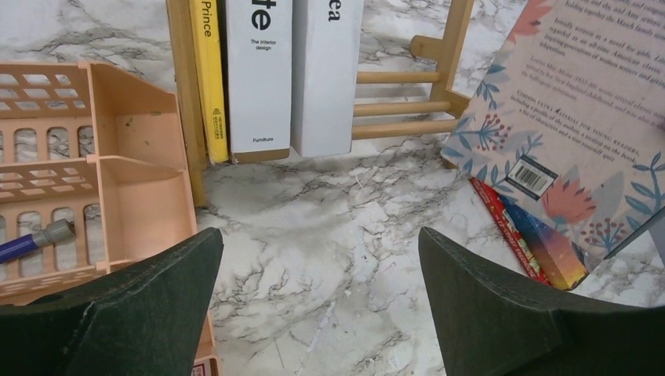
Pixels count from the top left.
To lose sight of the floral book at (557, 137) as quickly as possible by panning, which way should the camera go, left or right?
left

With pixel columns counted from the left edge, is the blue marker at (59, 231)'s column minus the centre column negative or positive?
negative

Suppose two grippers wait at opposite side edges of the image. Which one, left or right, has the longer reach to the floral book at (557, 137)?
left

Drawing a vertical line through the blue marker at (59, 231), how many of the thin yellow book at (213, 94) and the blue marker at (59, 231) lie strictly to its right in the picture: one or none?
one

